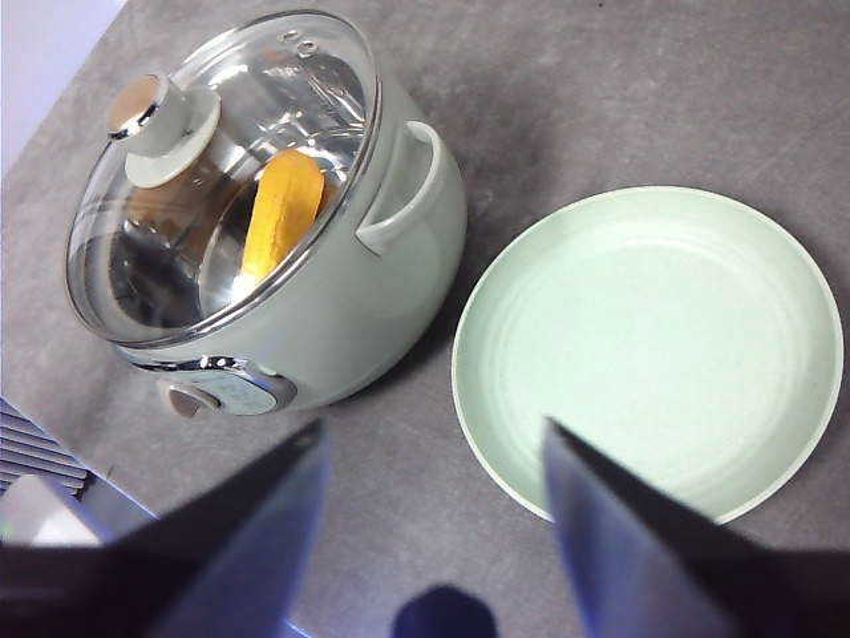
With respect to the steamer, the fingertips show up on the right side of the frame.
In this photo, the way the steamer must go, left or right, to reach the plate @ 651,346 is right.
